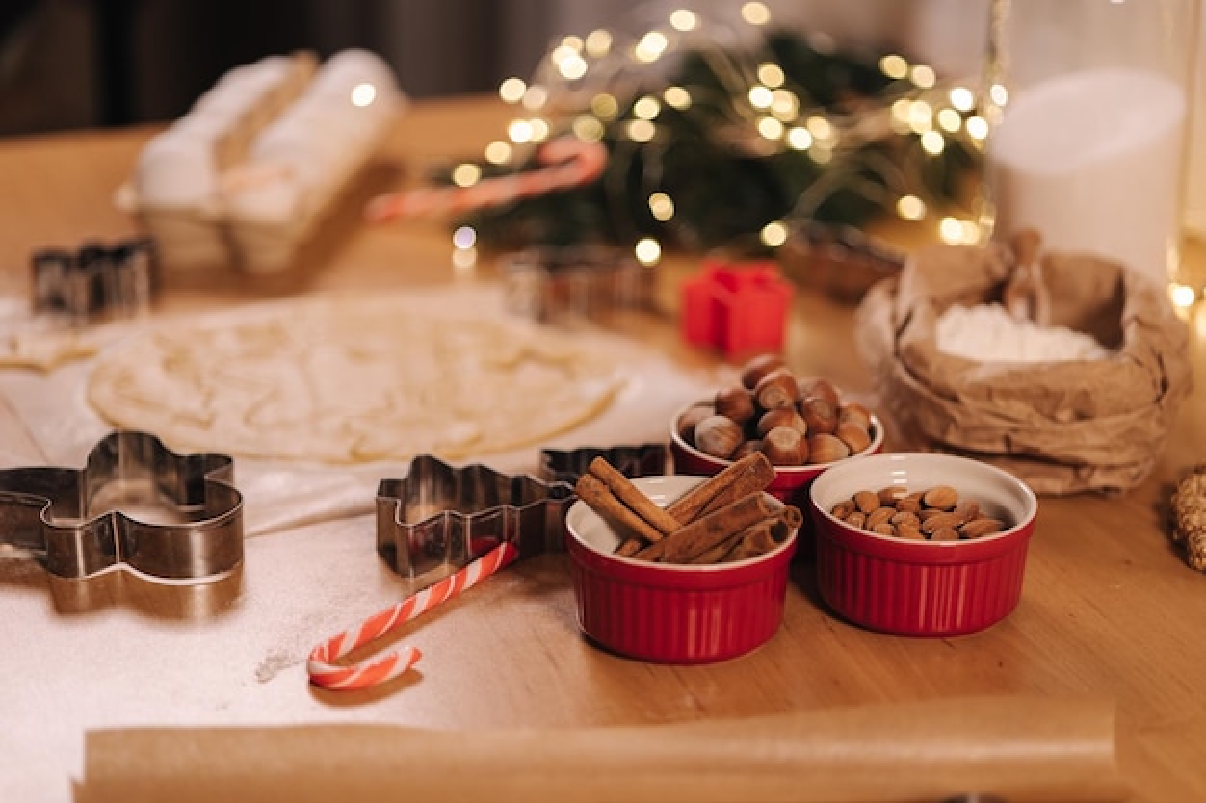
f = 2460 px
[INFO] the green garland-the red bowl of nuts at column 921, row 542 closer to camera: The red bowl of nuts.
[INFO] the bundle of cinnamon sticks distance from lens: 97.2 cm.
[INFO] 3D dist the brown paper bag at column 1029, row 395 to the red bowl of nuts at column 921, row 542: 13.8 cm.
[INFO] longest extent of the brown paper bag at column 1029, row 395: 14.3 cm.
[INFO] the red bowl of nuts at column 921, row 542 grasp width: 8.5 cm.
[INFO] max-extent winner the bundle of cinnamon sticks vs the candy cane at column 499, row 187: The candy cane.
